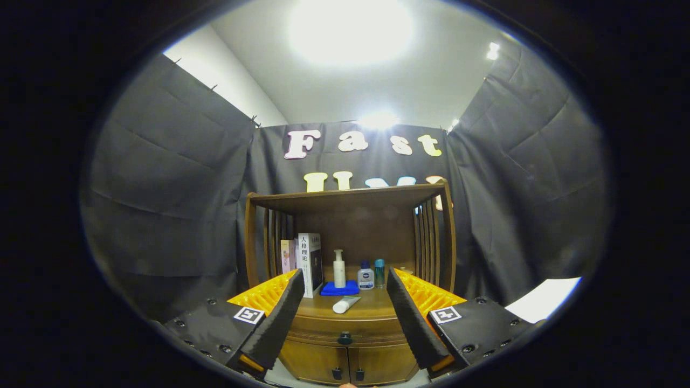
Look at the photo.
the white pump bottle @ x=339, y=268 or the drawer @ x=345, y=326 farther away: the white pump bottle
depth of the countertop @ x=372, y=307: 16.3 inches
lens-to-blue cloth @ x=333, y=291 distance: 20.7 inches
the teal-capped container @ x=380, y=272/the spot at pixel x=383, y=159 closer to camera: the teal-capped container @ x=380, y=272
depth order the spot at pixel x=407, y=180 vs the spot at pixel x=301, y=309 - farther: the spot at pixel x=407, y=180
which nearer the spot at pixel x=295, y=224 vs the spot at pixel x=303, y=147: the spot at pixel x=295, y=224
